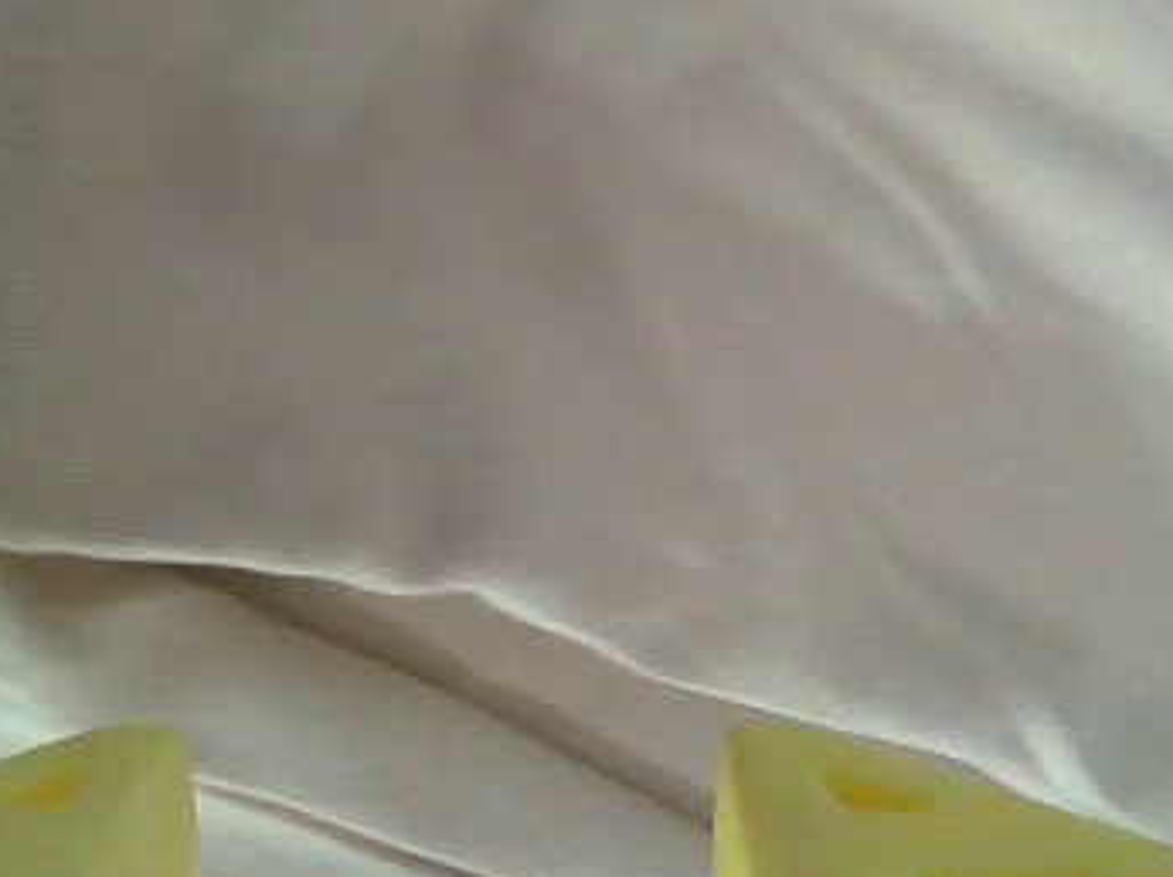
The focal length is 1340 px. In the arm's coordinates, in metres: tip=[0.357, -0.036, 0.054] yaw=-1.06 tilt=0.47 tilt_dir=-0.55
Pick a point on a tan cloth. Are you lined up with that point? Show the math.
Tan cloth: pixel (504, 107)
Going straight down, the gripper lands at: (292, 587)
Offset right in the picture ≈ 0.021 m
Offset up in the picture ≈ 0.044 m
Picture right, in the arm's axes = (cos(yaw), sin(yaw)) = (cos(-1.06), sin(-1.06)) = (0.489, -0.872)
Picture up, in the arm's axes = (-sin(yaw), cos(yaw)) = (0.872, 0.489)
Move = offset right · picture right + offset up · picture up = 0.021 · (0.489, -0.872) + 0.044 · (0.872, 0.489) = (0.049, 0.003) m
New position = tip + move = (0.357, -0.036) + (0.049, 0.003) = (0.406, -0.033) m
Length of the move = √(0.049² + 0.003²) = 0.049 m
Lined up (within 0.02 m)? 0.049 ≥ 0.02, so no
